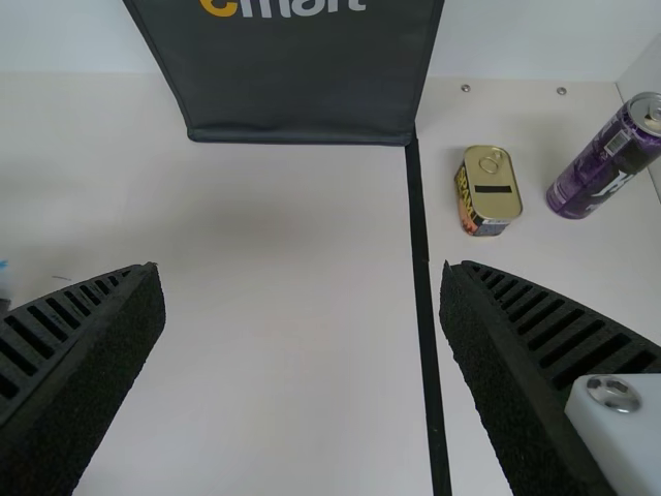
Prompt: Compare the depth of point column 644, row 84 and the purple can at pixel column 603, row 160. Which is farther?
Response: point column 644, row 84

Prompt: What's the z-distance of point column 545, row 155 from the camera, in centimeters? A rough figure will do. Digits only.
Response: 54

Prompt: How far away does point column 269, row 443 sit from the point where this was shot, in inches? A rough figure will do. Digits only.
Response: 15

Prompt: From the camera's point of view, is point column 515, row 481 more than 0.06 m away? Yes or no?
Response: Yes

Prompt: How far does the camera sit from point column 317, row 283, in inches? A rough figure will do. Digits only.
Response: 18

